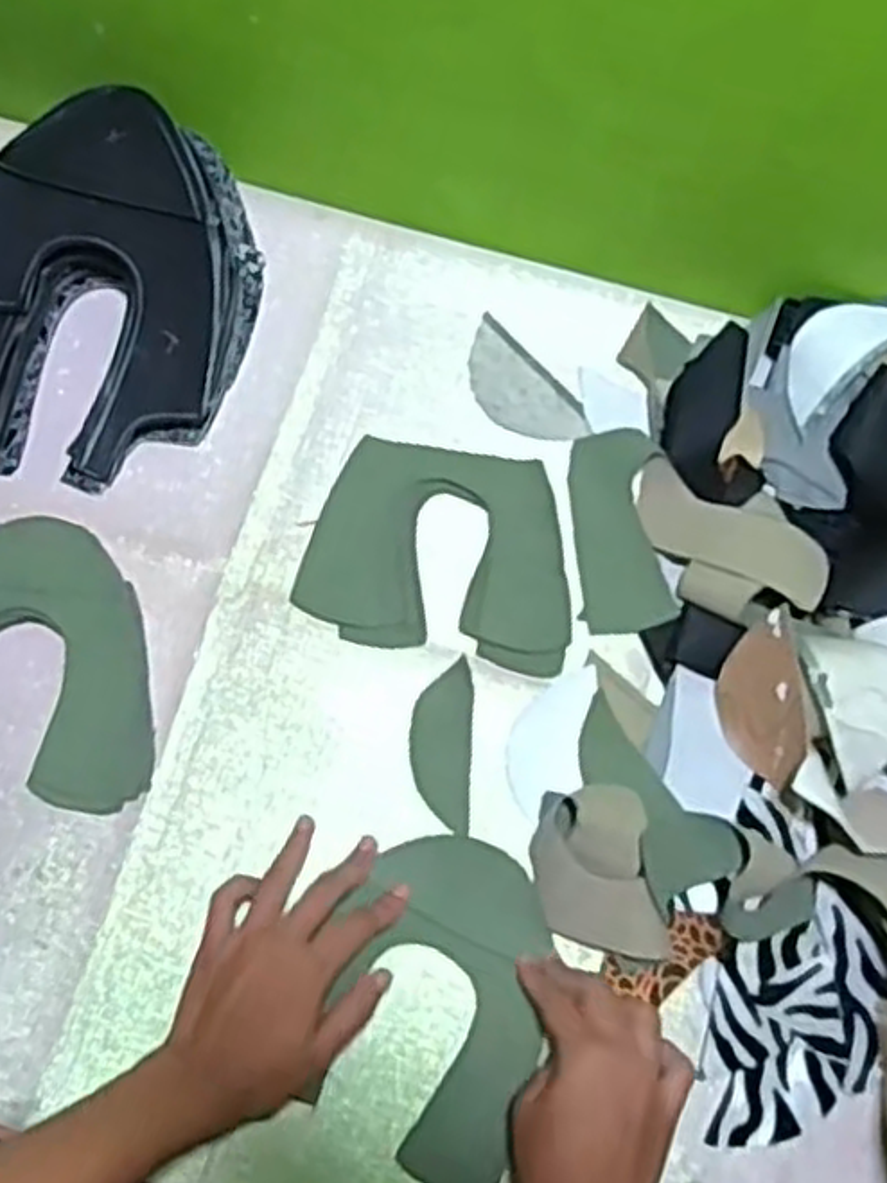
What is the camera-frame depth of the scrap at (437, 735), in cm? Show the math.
Opposite edges: (462, 656), (456, 836)
Physical span parallel to the image plane ≈ 10.3 cm
Span in the image = sqrt((462 - 456)^2 + (836 - 656)^2) = 180 px
Focal length ≈ 1130 px
Distance from the camera = focal length * physical span / span in the image = 1130 * 10.3 / 180 = 64.7 cm
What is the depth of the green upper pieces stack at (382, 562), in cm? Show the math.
Opposite edges: (300, 562), (572, 613)
Physical span parallel to the image plane ≈ 16.9 cm
Span in the image = sqrt((572 - 300)^2 + (613 - 562)^2) = 277 px
Distance from the camera = focal length * physical span / span in the image = 1130 * 16.9 / 277 = 68.9 cm
